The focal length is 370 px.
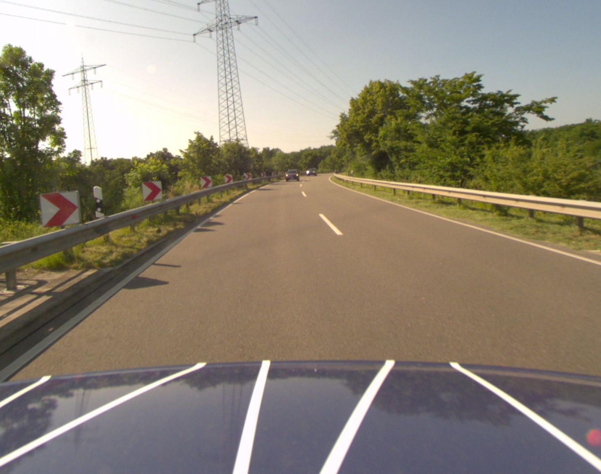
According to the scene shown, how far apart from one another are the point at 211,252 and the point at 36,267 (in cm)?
341

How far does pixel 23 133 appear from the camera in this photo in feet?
38.6

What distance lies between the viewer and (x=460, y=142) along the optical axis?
2060 cm

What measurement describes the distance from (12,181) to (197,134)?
17.6 m

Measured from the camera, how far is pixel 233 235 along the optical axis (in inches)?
371

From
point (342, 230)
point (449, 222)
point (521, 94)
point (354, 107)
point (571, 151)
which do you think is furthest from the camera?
point (354, 107)

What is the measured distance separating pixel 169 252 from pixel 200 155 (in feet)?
70.1

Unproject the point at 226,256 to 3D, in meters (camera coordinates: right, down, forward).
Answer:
(-1.48, 0.37, 7.27)

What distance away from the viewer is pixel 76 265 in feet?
18.8

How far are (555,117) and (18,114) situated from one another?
1025 inches

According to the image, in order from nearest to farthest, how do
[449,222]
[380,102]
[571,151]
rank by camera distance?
[449,222] < [571,151] < [380,102]

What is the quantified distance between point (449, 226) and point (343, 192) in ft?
42.1

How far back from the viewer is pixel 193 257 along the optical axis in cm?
721

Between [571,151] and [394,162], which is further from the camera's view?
[394,162]

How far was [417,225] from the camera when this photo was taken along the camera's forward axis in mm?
10088

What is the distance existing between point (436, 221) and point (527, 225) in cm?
227

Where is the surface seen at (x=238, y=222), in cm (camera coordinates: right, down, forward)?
(-202, -48, 1168)

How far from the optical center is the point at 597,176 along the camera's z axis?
46.1ft

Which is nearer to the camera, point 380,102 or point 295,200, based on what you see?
point 295,200

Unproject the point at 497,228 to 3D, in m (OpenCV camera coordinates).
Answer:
(4.64, -0.26, 9.25)

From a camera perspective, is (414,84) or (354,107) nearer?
(414,84)

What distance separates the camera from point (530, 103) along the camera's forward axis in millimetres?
20828

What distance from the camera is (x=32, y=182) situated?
12.2 m
